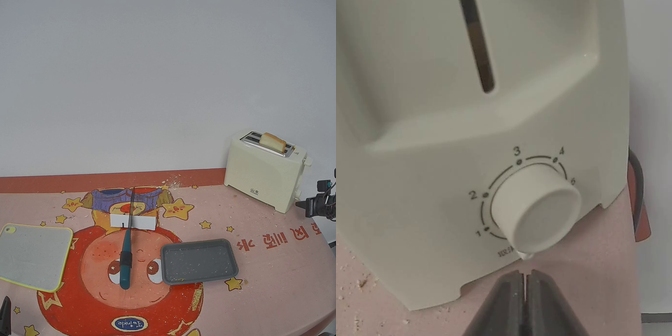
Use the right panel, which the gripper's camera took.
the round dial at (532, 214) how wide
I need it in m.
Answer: 0.03
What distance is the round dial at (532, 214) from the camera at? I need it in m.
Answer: 0.08
